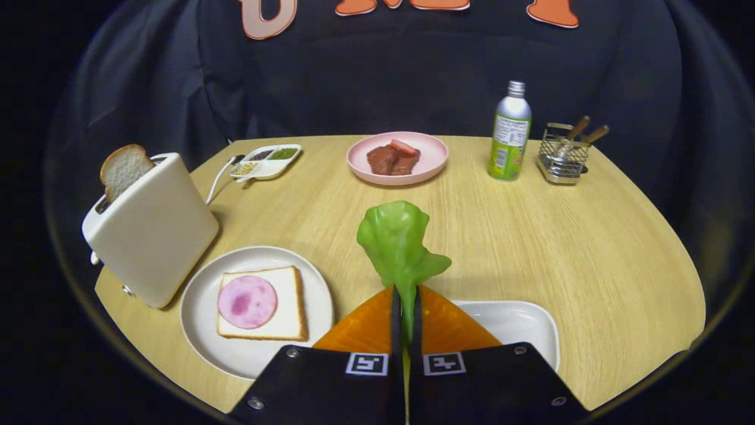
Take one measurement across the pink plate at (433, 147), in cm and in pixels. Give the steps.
True size ≈ 20.9 cm
Edges: (346, 158), (446, 158)
Size in pixels = 446 − 346 = 100 px
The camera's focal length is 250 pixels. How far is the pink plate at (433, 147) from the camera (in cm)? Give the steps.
Depth = focal length × true size / size in pixels = 250 × 20.9 / 100 = 52.2 cm
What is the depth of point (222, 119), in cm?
80.8
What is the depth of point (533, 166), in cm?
49.5
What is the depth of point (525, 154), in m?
0.543
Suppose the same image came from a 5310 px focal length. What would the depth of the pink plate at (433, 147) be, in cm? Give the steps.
Depth = focal length × true size / size in pixels = 5310 × 20.9 / 100 = 1109.8 cm
